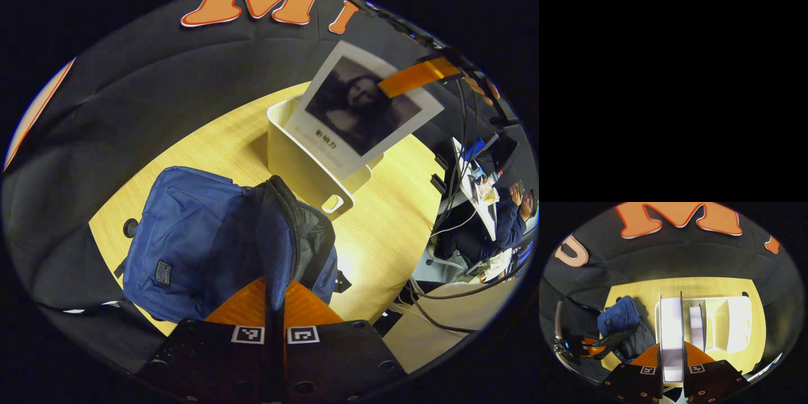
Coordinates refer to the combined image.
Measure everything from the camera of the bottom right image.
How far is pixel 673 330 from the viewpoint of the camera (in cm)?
12.9

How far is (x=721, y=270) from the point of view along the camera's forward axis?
41.6 centimetres

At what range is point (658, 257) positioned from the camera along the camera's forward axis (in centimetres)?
31.5

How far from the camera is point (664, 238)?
8.63 inches

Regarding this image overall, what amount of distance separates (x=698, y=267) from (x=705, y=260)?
56 mm

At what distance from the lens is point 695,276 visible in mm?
509

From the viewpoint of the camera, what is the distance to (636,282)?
0.559 m

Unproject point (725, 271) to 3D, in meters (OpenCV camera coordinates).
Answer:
(0.298, -0.202, 0.428)

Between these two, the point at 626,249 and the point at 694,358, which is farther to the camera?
the point at 626,249

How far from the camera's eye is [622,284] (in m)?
0.591

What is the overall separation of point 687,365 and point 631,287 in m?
0.616

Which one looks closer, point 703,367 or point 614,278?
point 703,367

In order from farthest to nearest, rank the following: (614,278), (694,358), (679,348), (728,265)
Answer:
(614,278) → (728,265) → (679,348) → (694,358)

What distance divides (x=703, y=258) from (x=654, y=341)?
1.578 feet

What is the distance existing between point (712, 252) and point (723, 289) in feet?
0.859

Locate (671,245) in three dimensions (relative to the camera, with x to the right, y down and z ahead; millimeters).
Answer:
(-4, -230, 254)

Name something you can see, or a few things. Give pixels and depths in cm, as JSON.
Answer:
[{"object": "bookshelf", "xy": [735, 325], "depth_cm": 25.0}, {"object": "schoolbag", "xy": [620, 320], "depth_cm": 38.3}]

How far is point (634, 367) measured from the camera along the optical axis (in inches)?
2.36
